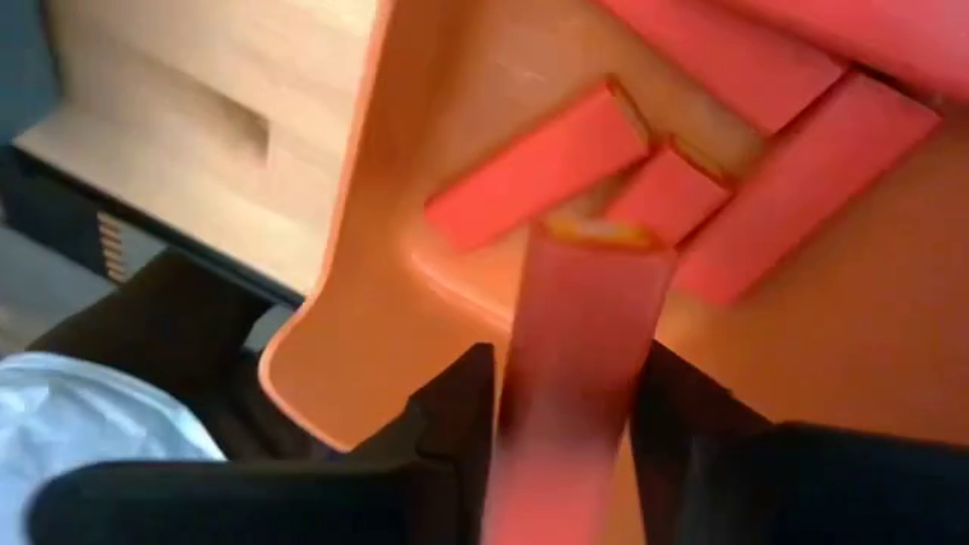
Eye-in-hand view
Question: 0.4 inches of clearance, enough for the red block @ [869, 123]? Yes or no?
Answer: No

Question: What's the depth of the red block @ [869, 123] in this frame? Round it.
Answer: 0.12 meters

